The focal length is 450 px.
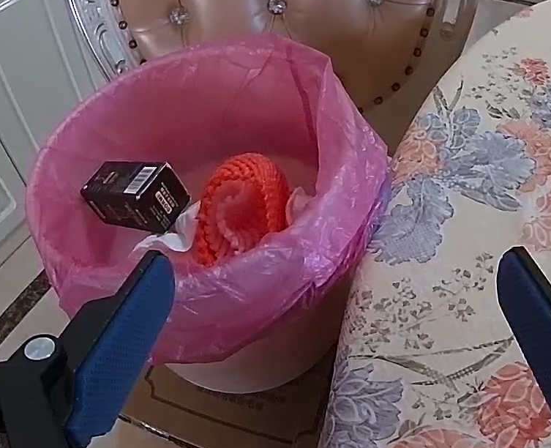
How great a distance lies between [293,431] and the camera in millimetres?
369

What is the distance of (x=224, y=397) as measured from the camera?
1.306ft

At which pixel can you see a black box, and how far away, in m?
(136, 195), 0.310 m

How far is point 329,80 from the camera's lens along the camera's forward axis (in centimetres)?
28.1

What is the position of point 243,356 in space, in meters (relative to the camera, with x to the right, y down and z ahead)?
(-0.029, 0.112, 0.370)

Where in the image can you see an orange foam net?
[238,195]

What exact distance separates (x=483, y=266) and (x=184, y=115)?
0.287m

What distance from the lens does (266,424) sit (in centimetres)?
37.6

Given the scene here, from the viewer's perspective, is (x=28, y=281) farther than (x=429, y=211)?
Yes

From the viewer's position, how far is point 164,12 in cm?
50.5

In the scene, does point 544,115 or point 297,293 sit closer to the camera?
point 297,293

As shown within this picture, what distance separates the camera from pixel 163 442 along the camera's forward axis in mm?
383

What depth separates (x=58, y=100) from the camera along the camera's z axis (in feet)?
4.259

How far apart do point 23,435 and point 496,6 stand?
2.749 meters

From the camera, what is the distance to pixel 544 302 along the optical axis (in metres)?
0.082

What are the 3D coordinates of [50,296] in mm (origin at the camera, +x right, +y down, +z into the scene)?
(-675, 240, 1229)

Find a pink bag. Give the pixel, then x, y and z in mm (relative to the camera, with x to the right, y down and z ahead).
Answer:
(258, 299), at (-9, 37, 222)

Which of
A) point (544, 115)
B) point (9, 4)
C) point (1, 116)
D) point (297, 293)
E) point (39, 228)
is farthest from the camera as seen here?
point (1, 116)

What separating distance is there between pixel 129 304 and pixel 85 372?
0.072ft

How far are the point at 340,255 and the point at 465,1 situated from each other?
0.437 meters
